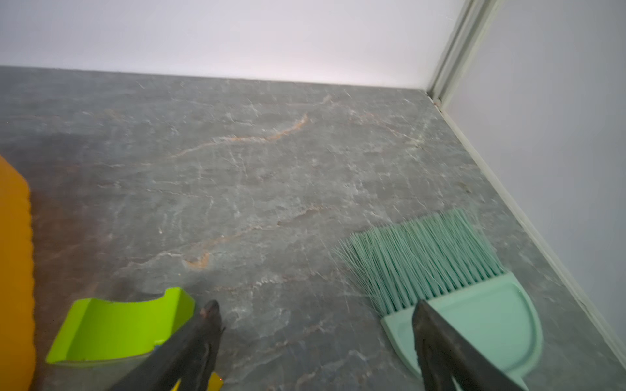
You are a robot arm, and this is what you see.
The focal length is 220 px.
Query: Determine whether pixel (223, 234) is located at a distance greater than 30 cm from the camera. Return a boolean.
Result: false
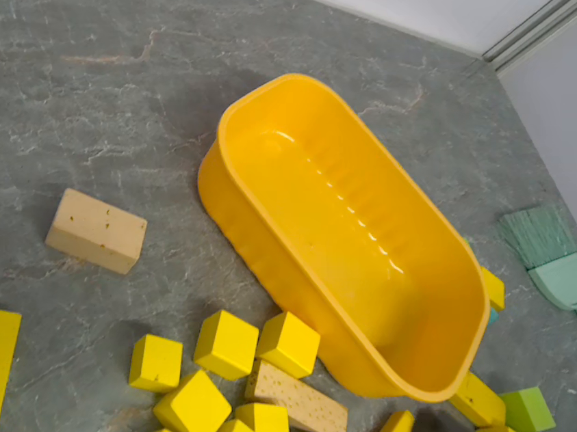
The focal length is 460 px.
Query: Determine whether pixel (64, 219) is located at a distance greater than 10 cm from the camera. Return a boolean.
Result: true
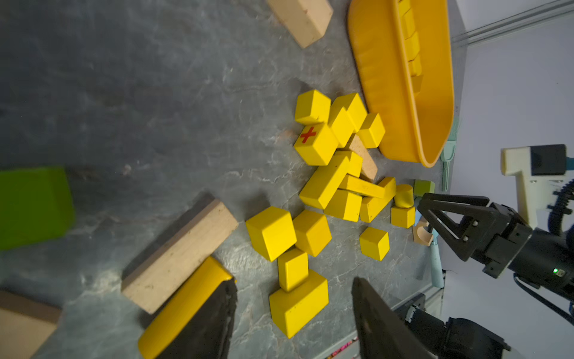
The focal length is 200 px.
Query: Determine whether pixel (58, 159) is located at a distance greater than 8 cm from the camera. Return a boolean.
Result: true
